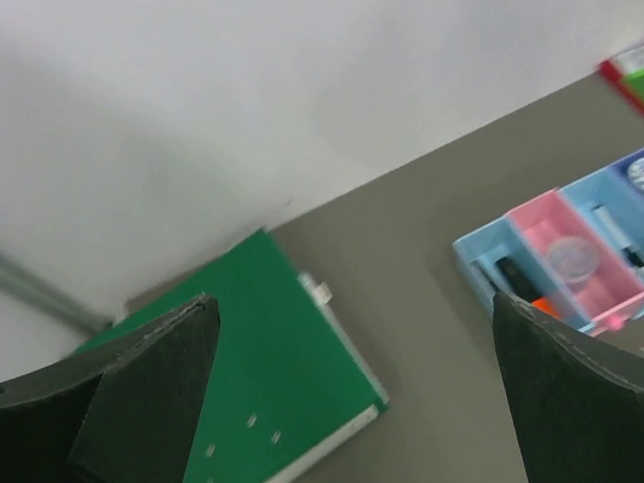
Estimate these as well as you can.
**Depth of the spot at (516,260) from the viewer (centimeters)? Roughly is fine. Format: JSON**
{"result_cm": 60}

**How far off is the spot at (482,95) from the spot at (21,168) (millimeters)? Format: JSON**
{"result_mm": 603}

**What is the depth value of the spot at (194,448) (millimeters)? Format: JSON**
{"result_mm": 521}

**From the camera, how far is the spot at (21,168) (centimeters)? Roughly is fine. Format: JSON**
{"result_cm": 51}

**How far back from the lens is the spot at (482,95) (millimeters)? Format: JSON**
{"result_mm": 698}

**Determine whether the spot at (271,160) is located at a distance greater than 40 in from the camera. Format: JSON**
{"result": false}

